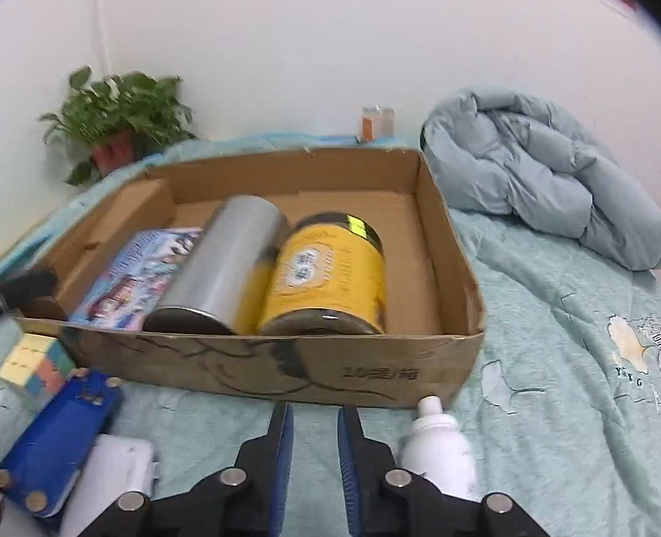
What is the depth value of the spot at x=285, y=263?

231 millimeters

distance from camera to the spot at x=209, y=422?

212 millimeters

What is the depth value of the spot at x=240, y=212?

287 millimeters

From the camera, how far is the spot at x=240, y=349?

194 millimeters

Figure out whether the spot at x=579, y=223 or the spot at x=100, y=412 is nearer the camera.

the spot at x=100, y=412

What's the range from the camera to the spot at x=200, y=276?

216 millimeters

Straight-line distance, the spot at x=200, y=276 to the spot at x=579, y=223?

498 millimeters

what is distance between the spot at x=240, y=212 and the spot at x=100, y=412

205 millimeters

